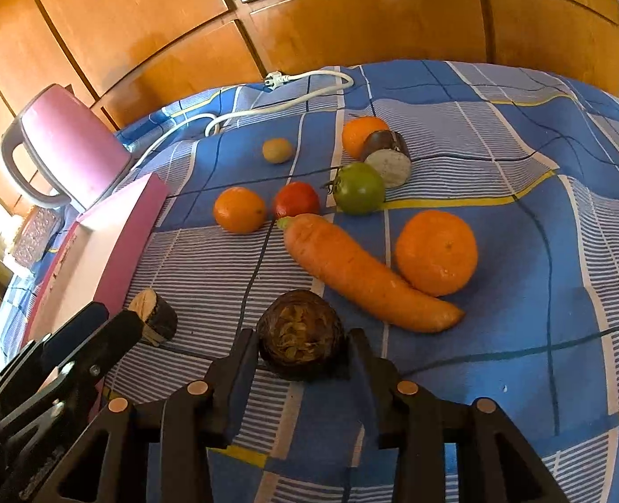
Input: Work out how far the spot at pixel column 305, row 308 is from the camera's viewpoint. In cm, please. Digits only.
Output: 11.6
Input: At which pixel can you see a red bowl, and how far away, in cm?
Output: Red bowl not found.
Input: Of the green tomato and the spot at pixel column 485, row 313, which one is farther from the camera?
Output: green tomato
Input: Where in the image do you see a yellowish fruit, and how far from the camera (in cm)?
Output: column 277, row 150, 23.3 centimetres
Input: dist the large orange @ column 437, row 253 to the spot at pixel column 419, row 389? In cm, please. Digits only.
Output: 6.0
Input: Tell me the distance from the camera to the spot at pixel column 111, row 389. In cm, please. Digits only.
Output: 13.9
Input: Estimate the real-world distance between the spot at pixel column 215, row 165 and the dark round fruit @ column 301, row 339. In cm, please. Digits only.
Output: 23.5
